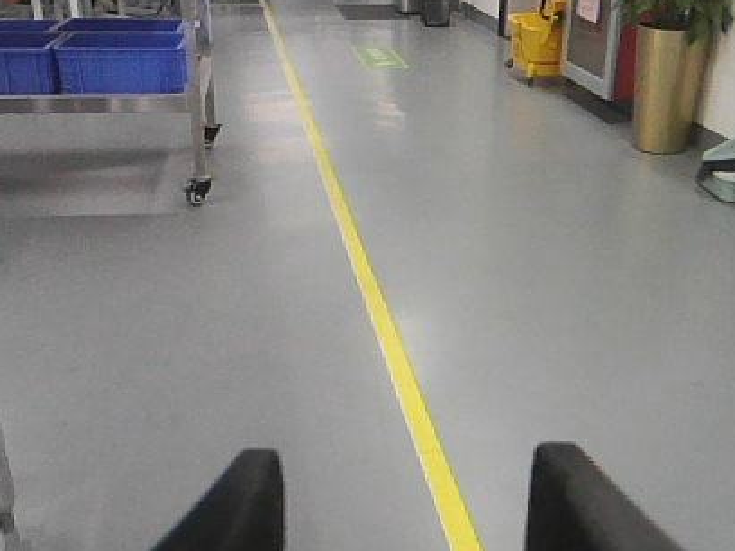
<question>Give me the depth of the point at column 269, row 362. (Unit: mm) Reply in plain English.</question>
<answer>Measured from the camera, the point at column 269, row 362 is 2193 millimetres away.</answer>
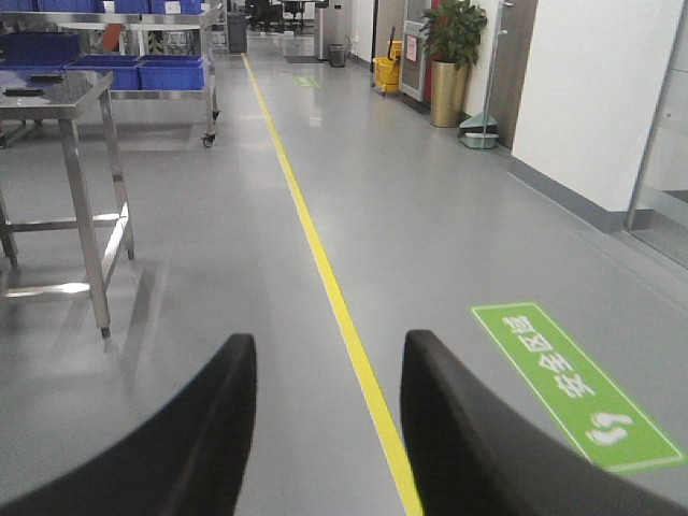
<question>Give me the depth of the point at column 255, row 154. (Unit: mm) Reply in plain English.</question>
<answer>Measured from the camera, the point at column 255, row 154 is 3722 millimetres away.</answer>
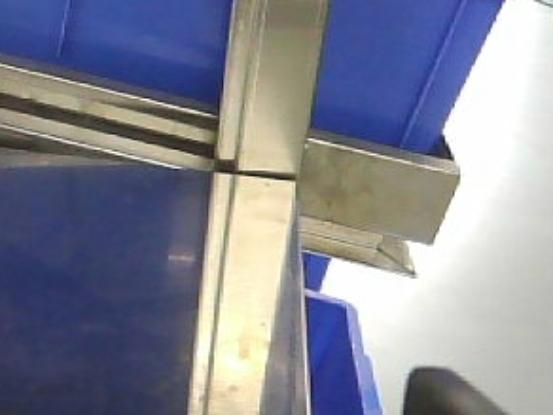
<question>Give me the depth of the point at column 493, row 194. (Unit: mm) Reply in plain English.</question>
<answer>Measured from the camera, the point at column 493, row 194 is 2623 millimetres away.</answer>
